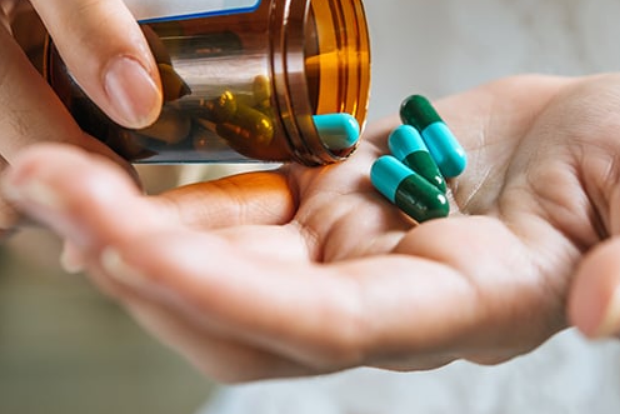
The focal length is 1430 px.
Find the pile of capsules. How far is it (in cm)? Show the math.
Position in the image: (419, 161)
Edge pixels: (415, 219), (423, 96)
Size in pixels = √((423 − 415)² + (219 − 96)²) = 123 px
True size ≈ 2.8 cm
Distance = focal length × true size ÷ size in pixels = 1430 × 2.8 ÷ 123 = 32.6 cm
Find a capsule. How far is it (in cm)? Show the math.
Position in the image: (434, 135)
Edge pixels: (408, 96), (460, 173)
Size in pixels = √((460 − 408)² + (173 − 96)²) = 93 px
True size ≈ 2.1 cm
Distance = focal length × true size ÷ size in pixels = 1430 × 2.1 ÷ 93 = 32.3 cm
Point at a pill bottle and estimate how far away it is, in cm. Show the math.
Position in the image: (240, 63)
Edge pixels: (63, 100), (368, 38)
Size in pixels = √((368 − 63)² + (100 − 38)²) = 311 px
True size ≈ 6.5 cm
Distance = focal length × true size ÷ size in pixels = 1430 × 6.5 ÷ 311 = 29.9 cm
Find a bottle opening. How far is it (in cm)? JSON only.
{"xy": [325, 56], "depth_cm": 31.9}
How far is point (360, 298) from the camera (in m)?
0.236
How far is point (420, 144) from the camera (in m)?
0.329
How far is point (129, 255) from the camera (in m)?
0.226
